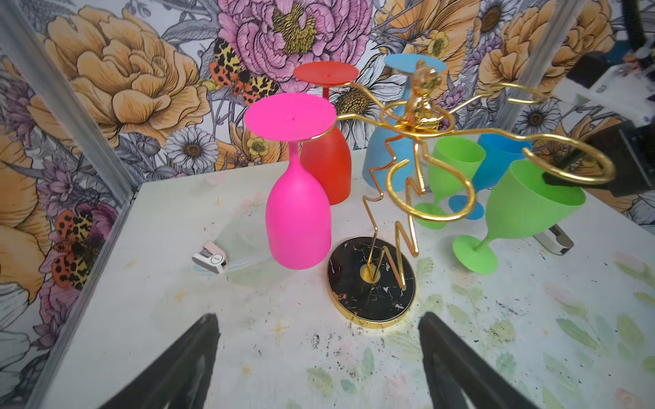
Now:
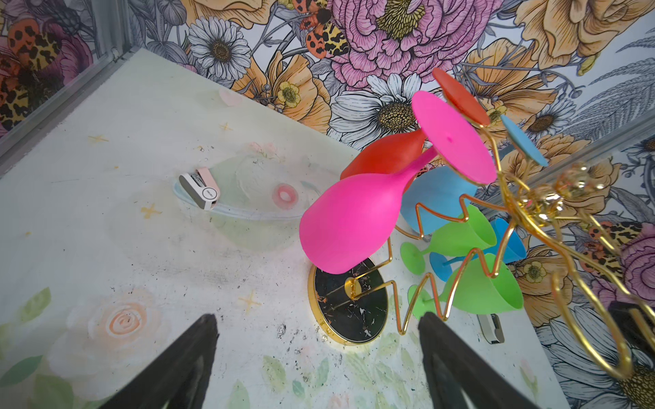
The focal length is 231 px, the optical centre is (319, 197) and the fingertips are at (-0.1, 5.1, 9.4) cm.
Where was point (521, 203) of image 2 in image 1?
[404, 121]
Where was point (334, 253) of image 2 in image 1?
[294, 251]
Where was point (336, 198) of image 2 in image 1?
[272, 209]
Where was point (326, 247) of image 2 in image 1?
[288, 251]
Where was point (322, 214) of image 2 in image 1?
[271, 227]
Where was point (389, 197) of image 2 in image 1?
[299, 183]
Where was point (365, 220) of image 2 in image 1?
[292, 210]
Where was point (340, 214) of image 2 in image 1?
[275, 218]
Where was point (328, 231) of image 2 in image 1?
[278, 236]
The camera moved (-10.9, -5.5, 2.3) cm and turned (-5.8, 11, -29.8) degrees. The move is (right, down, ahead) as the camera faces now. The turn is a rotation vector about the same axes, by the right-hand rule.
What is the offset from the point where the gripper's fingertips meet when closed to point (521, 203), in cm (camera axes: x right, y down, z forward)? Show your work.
Same point in image 1: (404, 121)
Lens distortion: small
Without the rotation = (404, 121) rotated by (5.8, -11, 29.8) degrees = (391, 141)
Parallax in x = 391 - 521 = -130 px
Pixels from centre = 391 - 319 = 72 px
Depth = (focal length · move right - pixels from centre · move ahead) / parallax = (231 · (-10.9) - 72 · 2.3) / (-130) = (-2517.9 - 165.6) / (-130) = -2683.5 / (-130) = 20.6 cm
Right of the camera = (x - centre x) · depth / focal length = (521 - 319) · 20.6 / 231 = 18.0 cm
Down from the camera = (y - centre y) · depth / focal length = (203 - 197) · 20.6 / 231 = 0.5 cm
From the fingertips = (right, down, depth) - fingertips = (18.0, 0.5, 20.6) - (-0.1, 5.1, 9.4) = (18.1, -4.6, 11.2) cm
Is that point where the fingertips would close? no
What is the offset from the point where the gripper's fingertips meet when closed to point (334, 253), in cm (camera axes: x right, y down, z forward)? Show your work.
Same point in image 1: (294, 251)
Lens distortion: small
Without the rotation = (294, 251) rotated by (5.8, -11, 29.8) degrees = (231, 198)
Parallax in x = 231 - 334 = -103 px
Pixels from centre = 231 - 319 = -88 px
Depth = (focal length · move right - pixels from centre · move ahead) / parallax = (231 · (-10.9) - (-88) · 2.3) / (-103) = (-2517.9 - (-202.4)) / (-103) = -2315.5 / (-103) = 22.5 cm
Right of the camera ≈ 1.5 cm
Down from the camera ≈ 5.1 cm
From the fingertips = (right, down, depth) - fingertips = (1.5, 5.1, 22.5) - (-0.1, 5.1, 9.4) = (1.6, 0.0, 13.1) cm
Is that point where the fingertips would close? no
